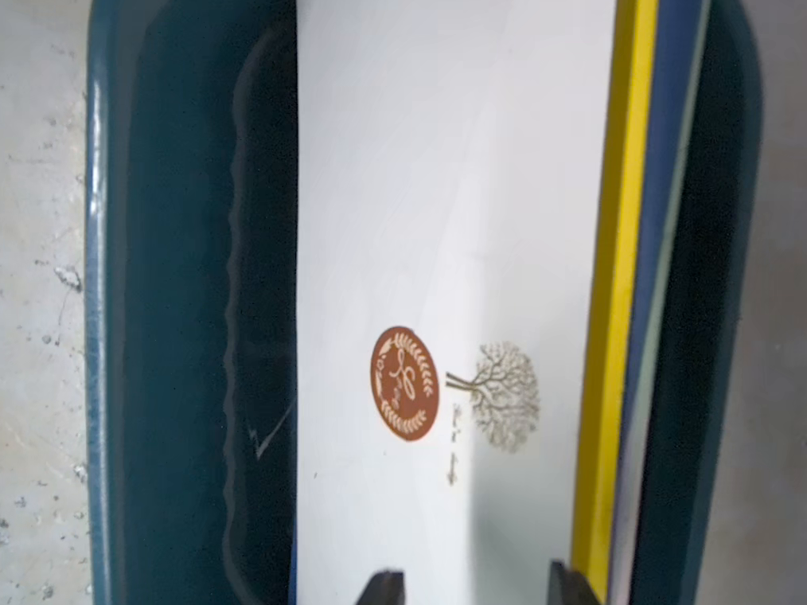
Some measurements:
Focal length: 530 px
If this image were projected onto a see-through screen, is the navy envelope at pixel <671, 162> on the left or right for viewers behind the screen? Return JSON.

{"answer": "left"}

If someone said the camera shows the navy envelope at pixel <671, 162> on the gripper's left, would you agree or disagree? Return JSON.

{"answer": "disagree"}

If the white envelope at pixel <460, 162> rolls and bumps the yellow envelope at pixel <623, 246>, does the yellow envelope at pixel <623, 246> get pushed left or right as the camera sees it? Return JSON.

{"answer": "right"}

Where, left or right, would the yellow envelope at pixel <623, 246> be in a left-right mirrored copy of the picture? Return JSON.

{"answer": "left"}

